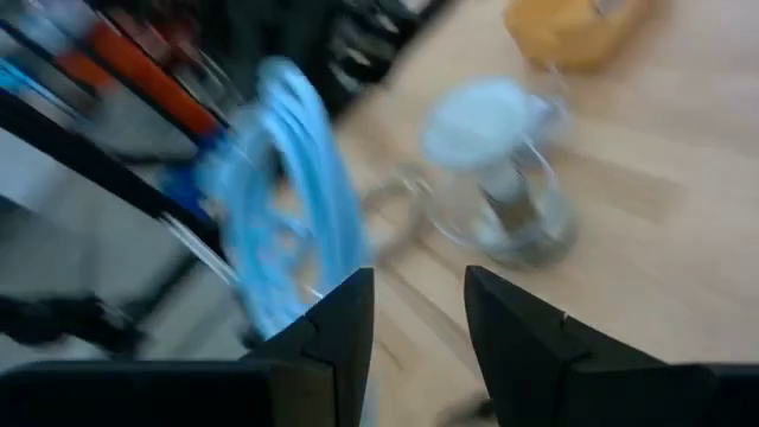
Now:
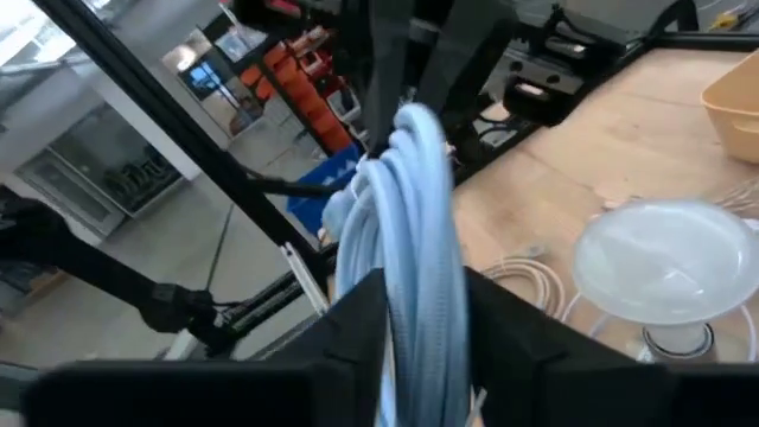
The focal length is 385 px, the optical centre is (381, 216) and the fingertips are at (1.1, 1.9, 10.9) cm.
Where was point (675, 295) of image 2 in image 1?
[485, 144]
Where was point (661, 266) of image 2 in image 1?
[475, 128]
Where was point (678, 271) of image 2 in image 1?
[486, 128]
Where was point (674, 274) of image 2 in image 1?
[483, 131]
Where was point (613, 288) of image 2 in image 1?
[445, 148]
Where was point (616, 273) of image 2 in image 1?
[446, 141]
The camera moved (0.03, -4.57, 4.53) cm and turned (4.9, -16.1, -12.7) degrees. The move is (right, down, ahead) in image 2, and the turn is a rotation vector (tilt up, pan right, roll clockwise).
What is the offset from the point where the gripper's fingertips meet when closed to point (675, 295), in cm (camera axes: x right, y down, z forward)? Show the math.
Match in image 1: (485, 144)
Lens distortion: small
Without the rotation = (485, 144) rotated by (-4.9, 16.1, 12.7) degrees = (624, 211)
Parallax in y = 211 − 295 = -84 px
Pixels from centre = 211 − 216 = -5 px
Depth = (focal length × move down − pixels from centre × move ahead) ÷ parallax = (385 × (-4.57) − (-5) × 4.53) ÷ (-84) = (-1759.45 − (-22.65)) ÷ (-84) = -1736.8 ÷ (-84) = 20.7 cm
Right of the camera ≈ 16.0 cm
Down from the camera ≈ 4.3 cm
From the fingertips = (right, down, depth) − fingertips = (16.0, 4.3, 20.7) − (1.1, 1.9, 10.9) = (14.9, 2.4, 9.8) cm
If I closed now, would that point be between the fingertips? no
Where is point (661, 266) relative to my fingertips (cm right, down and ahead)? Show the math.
Match in image 1: (475, 128)
Lens distortion: small
Without the rotation = (475, 128) rotated by (-4.9, 16.1, 12.7) degrees = (615, 191)
Parallax in y = 191 − 266 = -75 px
Pixels from centre = 191 − 216 = -25 px
Depth = (focal length × move down − pixels from centre × move ahead) ÷ parallax = (385 × (-4.57) − (-25) × 4.53) ÷ (-75) = (-1759.45 − (-113.25)) ÷ (-75) = -1646.2 ÷ (-75) = 21.9 cm
Right of the camera ≈ 16.1 cm
Down from the camera ≈ 2.9 cm
From the fingertips = (right, down, depth) − fingertips = (16.1, 2.9, 21.9) − (1.1, 1.9, 10.9) = (15.0, 1.0, 11.0) cm
If I closed now, would that point be between the fingertips? no
